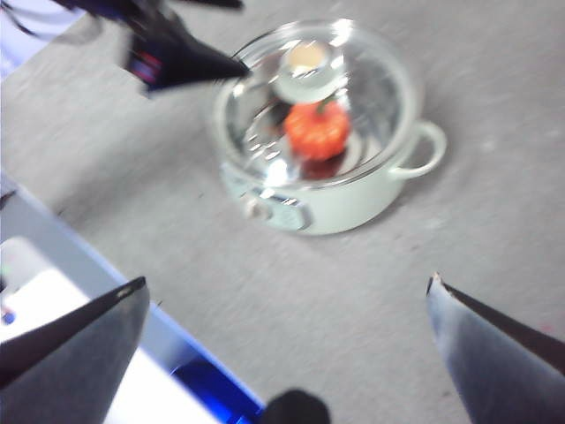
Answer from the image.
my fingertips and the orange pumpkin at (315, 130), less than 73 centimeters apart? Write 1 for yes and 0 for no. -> 1
